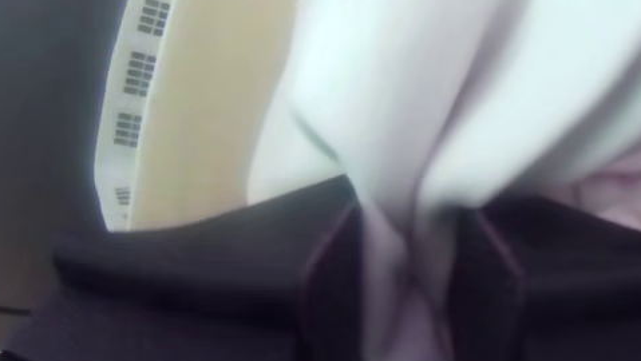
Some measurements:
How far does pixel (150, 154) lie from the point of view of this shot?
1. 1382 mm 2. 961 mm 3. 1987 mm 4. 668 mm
4
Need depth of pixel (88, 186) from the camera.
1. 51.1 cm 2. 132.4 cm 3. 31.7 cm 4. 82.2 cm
2
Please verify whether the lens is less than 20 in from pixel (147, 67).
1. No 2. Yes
1
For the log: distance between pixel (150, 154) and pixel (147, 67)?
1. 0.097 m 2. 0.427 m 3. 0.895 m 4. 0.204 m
2
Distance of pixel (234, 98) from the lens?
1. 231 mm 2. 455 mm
2
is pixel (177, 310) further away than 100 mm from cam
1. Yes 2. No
2
